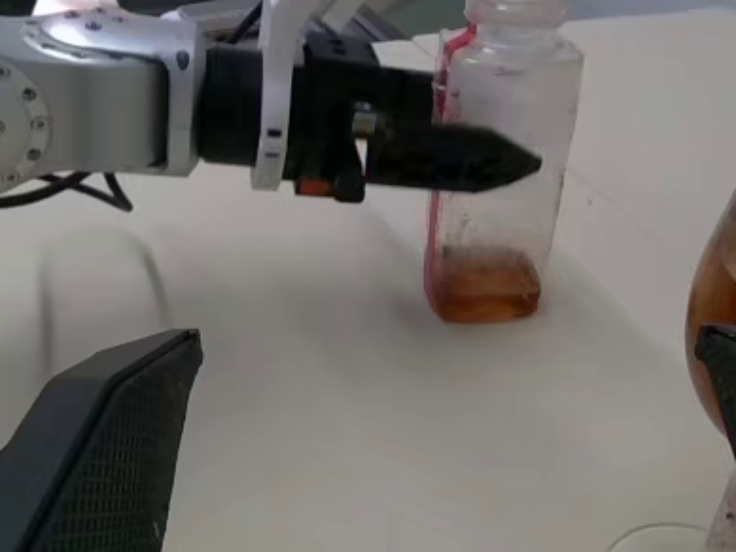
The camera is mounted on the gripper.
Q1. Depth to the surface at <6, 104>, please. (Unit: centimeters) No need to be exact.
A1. About 26 centimeters

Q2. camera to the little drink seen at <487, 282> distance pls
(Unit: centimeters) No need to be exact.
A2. About 36 centimeters

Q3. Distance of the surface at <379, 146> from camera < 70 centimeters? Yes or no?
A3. Yes

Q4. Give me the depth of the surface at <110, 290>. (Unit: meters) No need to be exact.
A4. About 0.38 meters

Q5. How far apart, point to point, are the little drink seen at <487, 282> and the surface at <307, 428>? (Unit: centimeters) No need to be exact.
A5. About 11 centimeters

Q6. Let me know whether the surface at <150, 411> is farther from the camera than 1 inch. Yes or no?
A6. Yes

